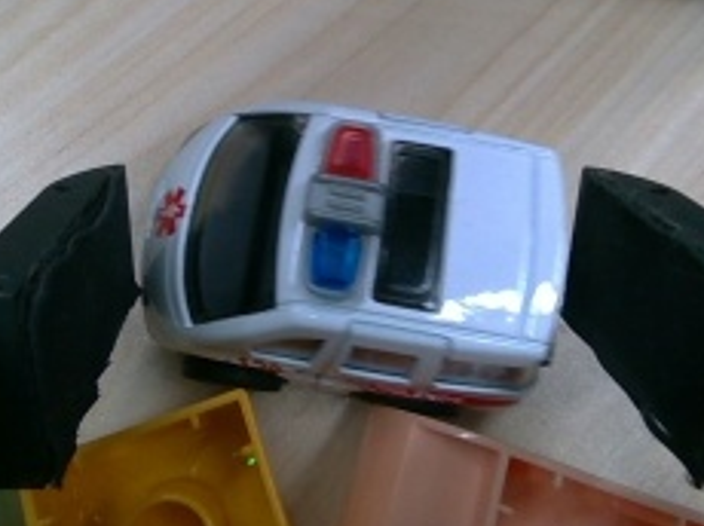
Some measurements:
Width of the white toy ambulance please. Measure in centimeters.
5.2 centimetres
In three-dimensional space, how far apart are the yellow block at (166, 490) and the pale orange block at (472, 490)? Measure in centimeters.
4.1 centimetres
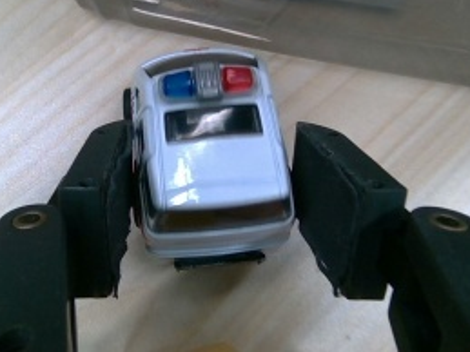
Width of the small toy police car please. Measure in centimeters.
3.4 centimetres
